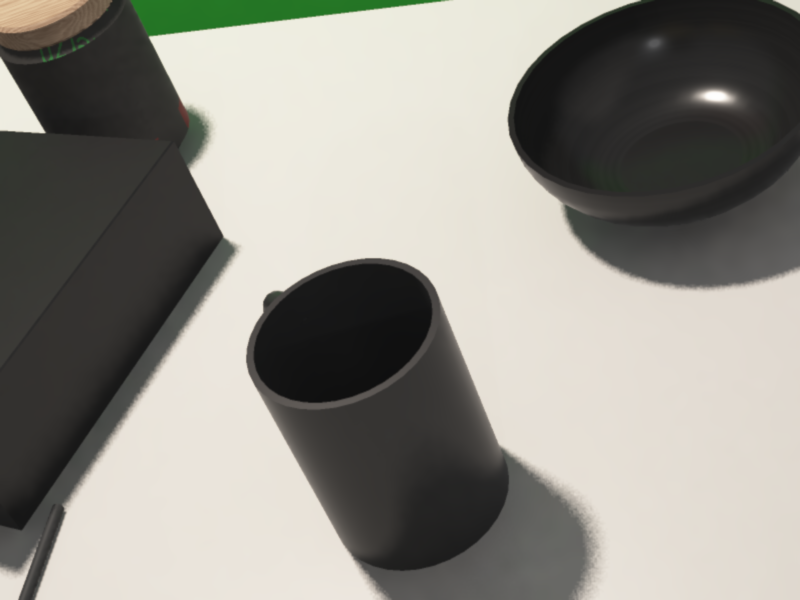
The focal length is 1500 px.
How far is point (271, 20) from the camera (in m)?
1.17
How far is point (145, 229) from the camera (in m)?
0.73
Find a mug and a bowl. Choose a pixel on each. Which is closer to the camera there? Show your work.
Mug: at (394, 439), depth: about 54.3 cm
Bowl: at (663, 110), depth: about 74.0 cm
Compare the depths: 54.3 < 74.0
Answer: mug
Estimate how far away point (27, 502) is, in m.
0.68
